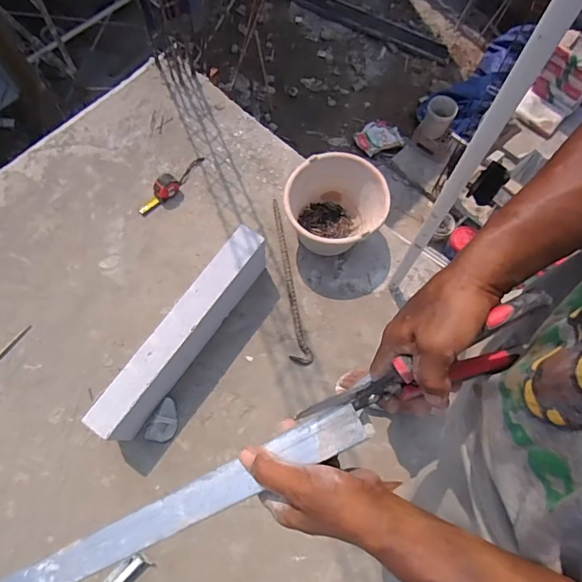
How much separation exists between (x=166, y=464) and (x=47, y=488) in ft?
0.981

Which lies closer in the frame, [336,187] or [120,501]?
[120,501]

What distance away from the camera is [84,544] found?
43.4 centimetres

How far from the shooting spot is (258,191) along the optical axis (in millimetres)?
1439

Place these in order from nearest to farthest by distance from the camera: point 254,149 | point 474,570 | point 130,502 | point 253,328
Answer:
point 474,570
point 130,502
point 253,328
point 254,149

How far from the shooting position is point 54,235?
4.487 feet

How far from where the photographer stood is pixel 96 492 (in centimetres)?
112.0

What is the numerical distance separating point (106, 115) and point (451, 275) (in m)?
1.527

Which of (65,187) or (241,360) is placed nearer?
(241,360)

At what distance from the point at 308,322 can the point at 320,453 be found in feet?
3.047

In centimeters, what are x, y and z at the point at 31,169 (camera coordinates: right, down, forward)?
(-84.1, -39.5, 142.8)

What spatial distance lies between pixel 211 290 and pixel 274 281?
0.933 ft

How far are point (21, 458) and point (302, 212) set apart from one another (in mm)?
1032

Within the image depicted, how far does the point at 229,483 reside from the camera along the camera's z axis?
390 mm

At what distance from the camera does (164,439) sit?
1156 millimetres

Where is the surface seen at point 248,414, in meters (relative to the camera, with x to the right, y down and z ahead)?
(-0.116, 0.335, 1.196)

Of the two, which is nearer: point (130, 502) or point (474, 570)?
point (474, 570)

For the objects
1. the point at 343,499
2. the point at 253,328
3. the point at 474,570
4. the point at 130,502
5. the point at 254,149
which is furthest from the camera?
the point at 254,149

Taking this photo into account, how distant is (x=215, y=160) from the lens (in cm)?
147.6

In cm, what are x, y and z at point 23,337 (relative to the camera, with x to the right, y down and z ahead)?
(-75.3, 13.1, 124.2)

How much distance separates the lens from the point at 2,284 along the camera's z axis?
4.221ft

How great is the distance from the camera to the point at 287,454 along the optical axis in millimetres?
378

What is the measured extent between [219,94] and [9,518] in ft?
4.647
